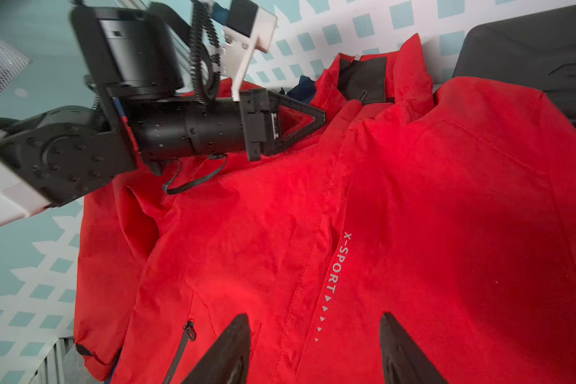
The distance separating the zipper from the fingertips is 290 millimetres.
